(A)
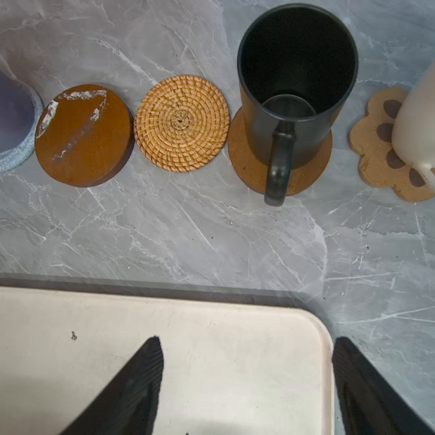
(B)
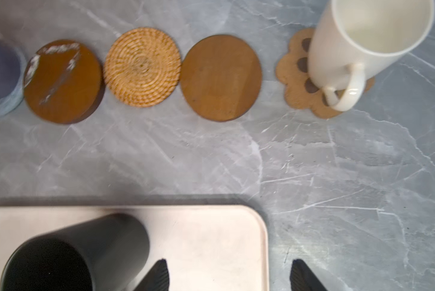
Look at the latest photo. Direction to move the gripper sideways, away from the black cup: right.
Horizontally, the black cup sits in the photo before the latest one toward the right.
